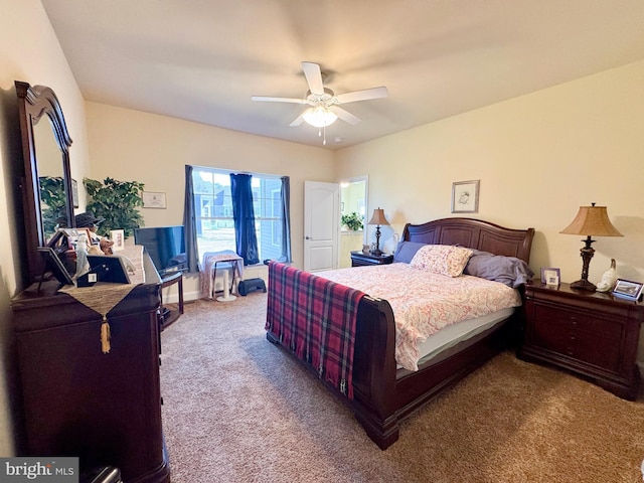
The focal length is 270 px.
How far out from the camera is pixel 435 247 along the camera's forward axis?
3357 millimetres

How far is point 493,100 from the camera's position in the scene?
305 cm

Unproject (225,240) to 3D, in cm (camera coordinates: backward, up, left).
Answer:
(-464, 1, 168)

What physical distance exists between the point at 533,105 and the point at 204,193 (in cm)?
451

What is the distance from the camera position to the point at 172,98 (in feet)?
10.2

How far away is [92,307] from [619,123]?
4.03 meters

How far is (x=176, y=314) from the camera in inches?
138

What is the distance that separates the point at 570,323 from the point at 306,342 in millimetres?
2302

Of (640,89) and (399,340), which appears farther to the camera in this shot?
(640,89)

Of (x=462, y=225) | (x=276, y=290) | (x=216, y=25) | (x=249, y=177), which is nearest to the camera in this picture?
(x=216, y=25)

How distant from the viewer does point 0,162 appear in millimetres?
1076

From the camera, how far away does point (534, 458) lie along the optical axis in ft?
4.94

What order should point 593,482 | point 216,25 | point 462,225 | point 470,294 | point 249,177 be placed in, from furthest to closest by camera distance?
point 249,177, point 462,225, point 470,294, point 216,25, point 593,482

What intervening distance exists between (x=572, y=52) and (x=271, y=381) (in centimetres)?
363

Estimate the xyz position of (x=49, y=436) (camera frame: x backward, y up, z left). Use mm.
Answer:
(-1061, -778, 1087)

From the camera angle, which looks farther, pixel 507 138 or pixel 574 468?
pixel 507 138

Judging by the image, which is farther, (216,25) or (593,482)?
(216,25)

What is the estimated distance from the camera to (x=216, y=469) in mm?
1428

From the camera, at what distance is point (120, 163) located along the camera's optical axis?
353 centimetres

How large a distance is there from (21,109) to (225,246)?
11.8ft

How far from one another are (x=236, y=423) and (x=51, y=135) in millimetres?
2109

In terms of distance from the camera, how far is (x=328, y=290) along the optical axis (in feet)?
6.34

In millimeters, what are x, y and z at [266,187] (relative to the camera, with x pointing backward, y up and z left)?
(-4961, 1006, 1044)
